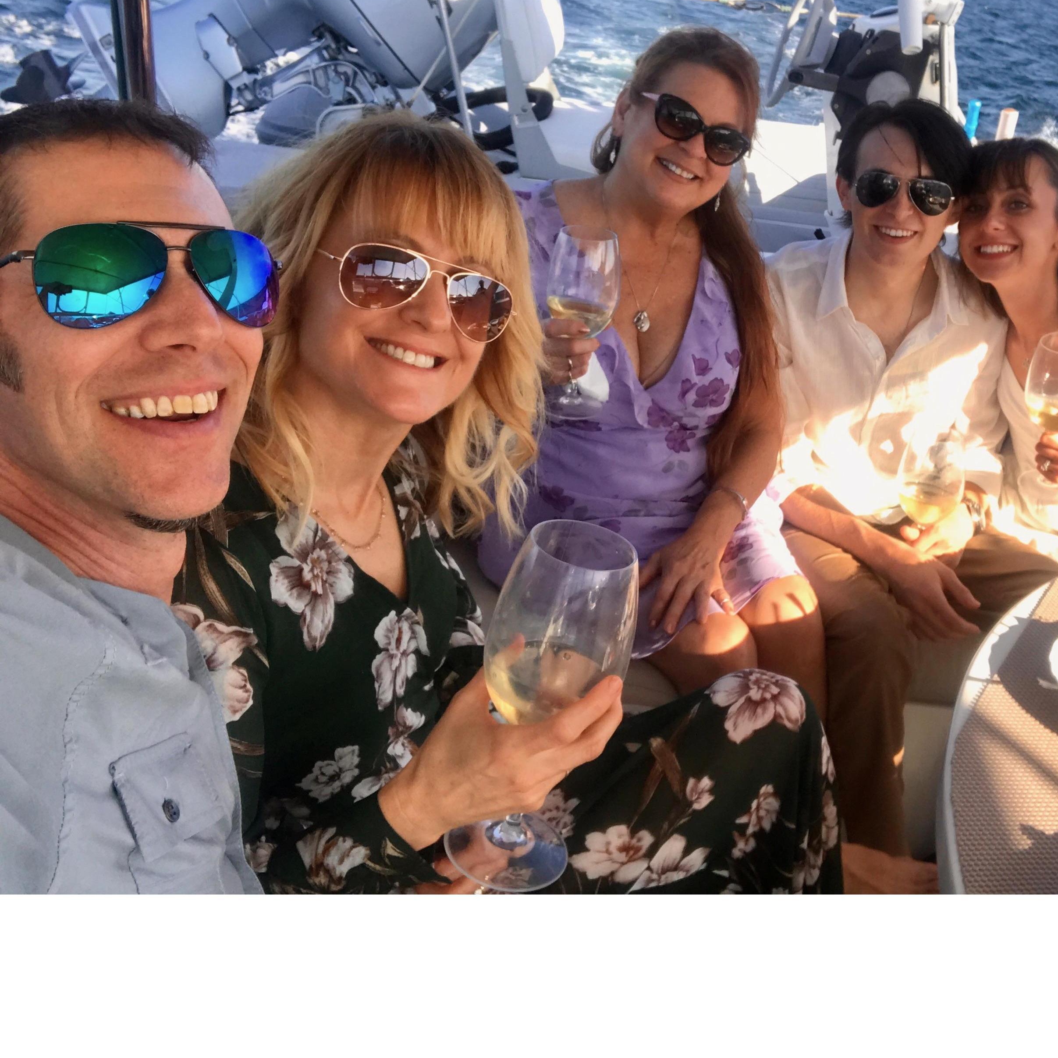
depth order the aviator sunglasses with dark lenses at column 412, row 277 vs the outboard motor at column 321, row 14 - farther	The outboard motor
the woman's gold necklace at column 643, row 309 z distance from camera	1.7 m
